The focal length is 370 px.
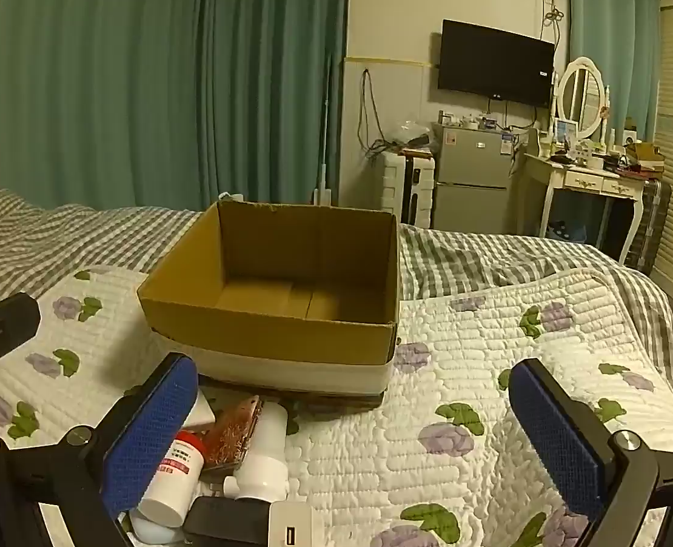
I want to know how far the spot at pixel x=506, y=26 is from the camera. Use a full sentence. In this image, the depth of the spot at pixel x=506, y=26 is roughly 175.0 centimeters.
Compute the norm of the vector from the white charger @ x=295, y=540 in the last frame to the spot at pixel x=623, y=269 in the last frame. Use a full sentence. Going straight from the white charger @ x=295, y=540 in the last frame to the spot at pixel x=623, y=269 in the last frame covers 56.2 centimeters.
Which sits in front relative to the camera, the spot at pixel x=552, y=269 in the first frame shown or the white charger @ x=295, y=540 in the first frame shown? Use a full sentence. Of the spot at pixel x=552, y=269 in the first frame shown and the white charger @ x=295, y=540 in the first frame shown, the one in front from the camera's view is the white charger @ x=295, y=540 in the first frame shown.
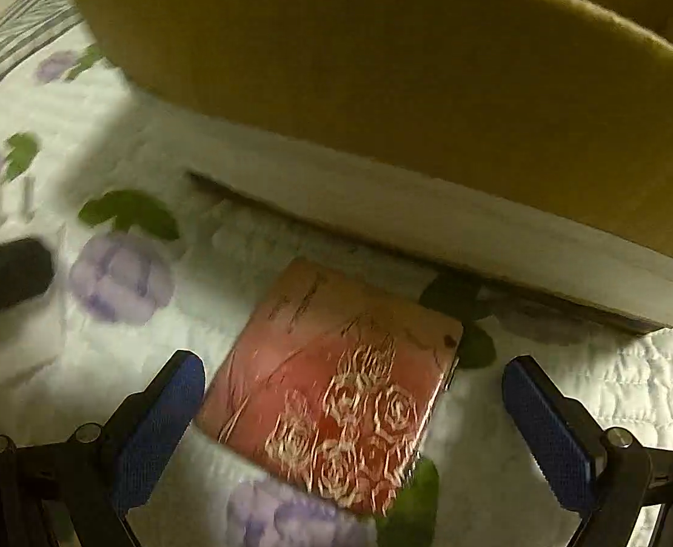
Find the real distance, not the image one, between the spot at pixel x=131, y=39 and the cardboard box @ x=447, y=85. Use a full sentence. As the crow flies, the spot at pixel x=131, y=39 to the cardboard box @ x=447, y=85 is 7.6 centimeters.
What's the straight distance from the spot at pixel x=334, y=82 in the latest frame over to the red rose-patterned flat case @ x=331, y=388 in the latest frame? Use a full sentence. The segment joining the spot at pixel x=334, y=82 in the latest frame and the red rose-patterned flat case @ x=331, y=388 in the latest frame has a length of 8.6 centimeters.
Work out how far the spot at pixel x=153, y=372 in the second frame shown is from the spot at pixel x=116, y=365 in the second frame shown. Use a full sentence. The vector from the spot at pixel x=153, y=372 in the second frame shown to the spot at pixel x=116, y=365 in the second frame shown has a length of 1.6 centimeters.
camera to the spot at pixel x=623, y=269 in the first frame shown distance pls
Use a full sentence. The camera's distance to the spot at pixel x=623, y=269 in the first frame shown comes out to 45.3 centimeters.
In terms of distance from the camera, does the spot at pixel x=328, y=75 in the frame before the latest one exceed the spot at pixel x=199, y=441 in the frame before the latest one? yes
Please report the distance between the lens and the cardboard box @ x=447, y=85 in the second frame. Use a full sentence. The camera's distance to the cardboard box @ x=447, y=85 in the second frame comes out to 5.4 centimeters.
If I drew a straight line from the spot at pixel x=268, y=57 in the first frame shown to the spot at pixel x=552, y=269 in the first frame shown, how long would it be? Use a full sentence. The segment joining the spot at pixel x=268, y=57 in the first frame shown and the spot at pixel x=552, y=269 in the first frame shown has a length of 218.2 centimeters.
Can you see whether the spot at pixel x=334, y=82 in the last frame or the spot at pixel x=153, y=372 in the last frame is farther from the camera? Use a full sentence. Of the spot at pixel x=334, y=82 in the last frame and the spot at pixel x=153, y=372 in the last frame, the more remote from the camera is the spot at pixel x=153, y=372 in the last frame.
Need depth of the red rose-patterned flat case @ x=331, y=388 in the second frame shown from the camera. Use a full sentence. The distance from the camera to the red rose-patterned flat case @ x=331, y=388 in the second frame shown is 11.1 centimeters.
